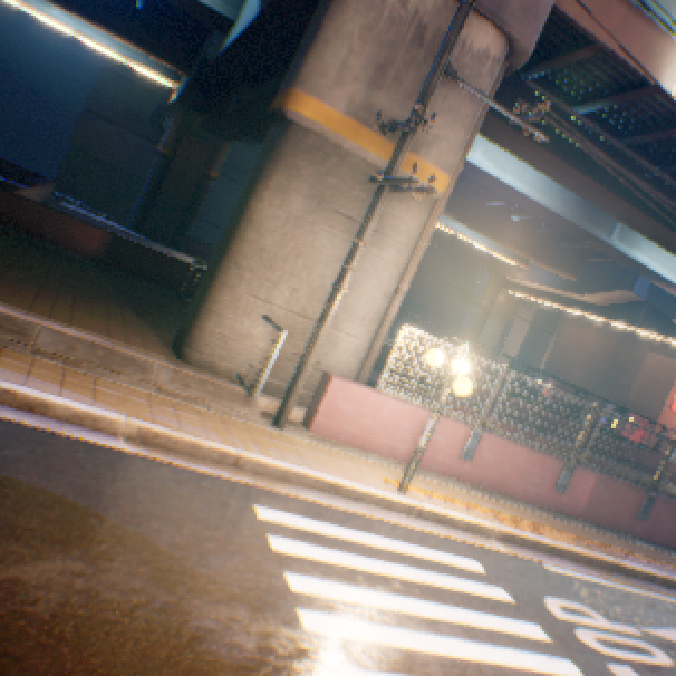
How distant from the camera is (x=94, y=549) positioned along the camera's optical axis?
6.13 m

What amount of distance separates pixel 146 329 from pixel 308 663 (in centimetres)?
965

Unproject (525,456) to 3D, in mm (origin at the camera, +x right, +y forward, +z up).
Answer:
(3602, 13180, -2248)

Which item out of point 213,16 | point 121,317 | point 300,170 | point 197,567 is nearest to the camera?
point 197,567

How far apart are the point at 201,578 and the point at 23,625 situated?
1629 mm

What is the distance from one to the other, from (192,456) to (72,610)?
4.01 meters

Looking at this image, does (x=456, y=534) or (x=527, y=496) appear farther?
(x=527, y=496)

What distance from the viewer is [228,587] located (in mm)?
6284

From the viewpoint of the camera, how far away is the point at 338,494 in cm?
987

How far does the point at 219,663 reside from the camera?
5.16 metres

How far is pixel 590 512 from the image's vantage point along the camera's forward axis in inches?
548

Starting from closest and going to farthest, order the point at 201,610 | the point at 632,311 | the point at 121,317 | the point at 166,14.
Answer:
the point at 201,610
the point at 121,317
the point at 166,14
the point at 632,311

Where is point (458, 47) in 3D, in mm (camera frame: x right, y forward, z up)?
(2232, 12686, 5272)

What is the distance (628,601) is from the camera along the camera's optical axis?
1036 centimetres

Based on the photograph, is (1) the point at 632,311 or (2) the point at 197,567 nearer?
(2) the point at 197,567

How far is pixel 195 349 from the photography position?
41.6 ft

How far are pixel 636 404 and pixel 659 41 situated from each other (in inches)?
1148

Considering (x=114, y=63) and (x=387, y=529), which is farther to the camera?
(x=114, y=63)

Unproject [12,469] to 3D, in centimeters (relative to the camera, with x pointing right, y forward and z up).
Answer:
(-280, 704, -116)

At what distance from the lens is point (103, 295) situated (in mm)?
16082

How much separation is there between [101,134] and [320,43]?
138 ft

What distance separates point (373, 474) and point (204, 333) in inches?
152

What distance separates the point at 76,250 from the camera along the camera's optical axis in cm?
2062
